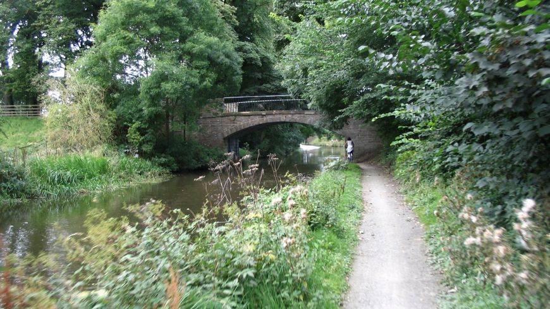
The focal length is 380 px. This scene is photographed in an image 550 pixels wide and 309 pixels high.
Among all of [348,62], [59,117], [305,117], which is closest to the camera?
[348,62]

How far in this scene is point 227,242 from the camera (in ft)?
12.1

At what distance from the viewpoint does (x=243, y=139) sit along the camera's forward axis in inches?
1339

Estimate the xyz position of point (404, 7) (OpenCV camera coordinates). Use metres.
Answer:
(1.93, -2.19, 5.73)

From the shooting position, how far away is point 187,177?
786 inches

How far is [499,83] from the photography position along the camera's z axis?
3.22m

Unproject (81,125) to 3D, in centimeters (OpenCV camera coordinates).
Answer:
(-929, -140, 1848)

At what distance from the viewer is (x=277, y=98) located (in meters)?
26.1

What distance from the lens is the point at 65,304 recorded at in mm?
2500

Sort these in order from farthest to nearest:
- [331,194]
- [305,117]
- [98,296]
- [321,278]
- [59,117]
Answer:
1. [305,117]
2. [59,117]
3. [331,194]
4. [321,278]
5. [98,296]

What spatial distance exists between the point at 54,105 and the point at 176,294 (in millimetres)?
19271

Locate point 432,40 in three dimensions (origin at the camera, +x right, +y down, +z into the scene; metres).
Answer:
(1.73, -1.25, 4.22)

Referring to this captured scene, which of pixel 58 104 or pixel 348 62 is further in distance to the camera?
pixel 58 104

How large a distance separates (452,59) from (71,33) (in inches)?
1094

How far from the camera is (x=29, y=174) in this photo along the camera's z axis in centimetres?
1385

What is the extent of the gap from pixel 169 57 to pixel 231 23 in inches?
376

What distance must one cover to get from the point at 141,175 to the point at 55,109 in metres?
5.21

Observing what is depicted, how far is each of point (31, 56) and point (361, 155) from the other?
2569cm

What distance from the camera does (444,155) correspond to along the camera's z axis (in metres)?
7.14

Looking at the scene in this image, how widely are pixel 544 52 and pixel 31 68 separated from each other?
109 feet

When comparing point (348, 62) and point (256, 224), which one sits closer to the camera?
point (256, 224)

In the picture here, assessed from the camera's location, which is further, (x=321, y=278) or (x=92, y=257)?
(x=321, y=278)

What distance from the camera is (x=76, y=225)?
9.82m
